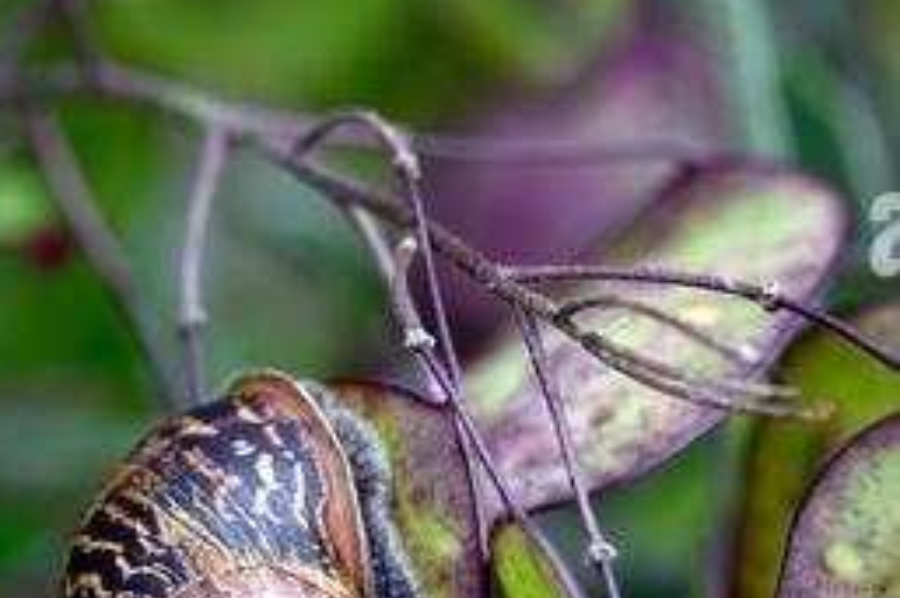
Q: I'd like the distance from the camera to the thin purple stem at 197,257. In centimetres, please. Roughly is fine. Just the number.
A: 28
